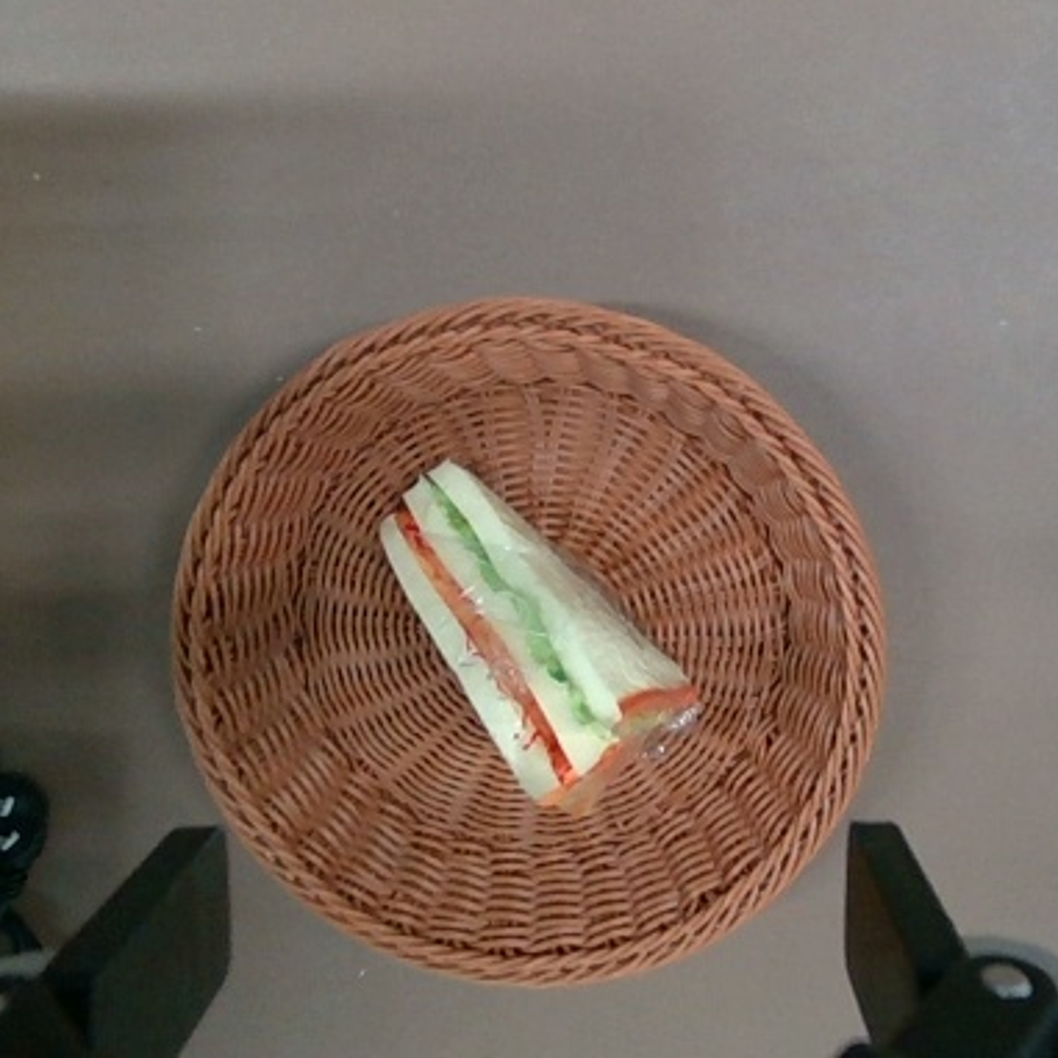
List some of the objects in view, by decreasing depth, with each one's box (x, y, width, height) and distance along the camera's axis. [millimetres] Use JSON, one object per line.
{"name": "brown wicker basket", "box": [175, 300, 708, 686], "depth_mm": 486}
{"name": "sandwich", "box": [380, 461, 320, 353], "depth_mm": 384}

